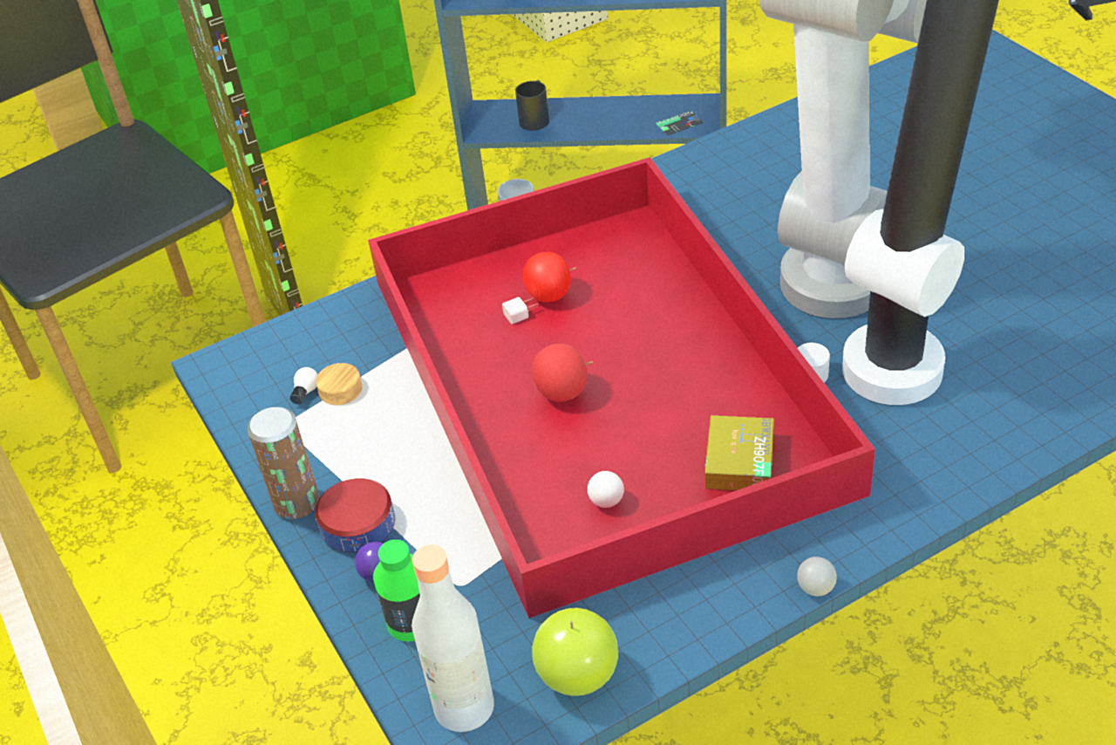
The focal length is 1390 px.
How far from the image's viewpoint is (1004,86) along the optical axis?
2076 millimetres

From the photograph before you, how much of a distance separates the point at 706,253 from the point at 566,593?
53.1 centimetres

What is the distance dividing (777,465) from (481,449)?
1.117ft

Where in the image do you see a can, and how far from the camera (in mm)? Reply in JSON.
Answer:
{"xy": [283, 462], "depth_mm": 1504}

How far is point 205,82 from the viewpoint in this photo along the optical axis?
107.00 inches

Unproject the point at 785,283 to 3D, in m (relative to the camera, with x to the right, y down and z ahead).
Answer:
(0.287, -0.113, 1.753)

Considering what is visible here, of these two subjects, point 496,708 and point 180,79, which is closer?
point 496,708

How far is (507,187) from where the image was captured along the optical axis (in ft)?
10.435

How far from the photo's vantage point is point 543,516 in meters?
1.541

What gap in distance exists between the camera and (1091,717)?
2.203 m

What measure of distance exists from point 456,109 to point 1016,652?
151.1cm

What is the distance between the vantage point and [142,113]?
10.903ft

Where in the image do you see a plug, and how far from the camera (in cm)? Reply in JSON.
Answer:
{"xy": [518, 309], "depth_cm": 176.7}

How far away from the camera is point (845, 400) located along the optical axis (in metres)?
1.634

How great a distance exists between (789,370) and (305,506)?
0.575 meters

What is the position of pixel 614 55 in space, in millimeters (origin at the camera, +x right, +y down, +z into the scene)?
(152, -857, 3762)

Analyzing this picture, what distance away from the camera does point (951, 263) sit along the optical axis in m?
1.518

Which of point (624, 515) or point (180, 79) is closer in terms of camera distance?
point (624, 515)

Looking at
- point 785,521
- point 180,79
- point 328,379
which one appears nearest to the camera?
point 785,521
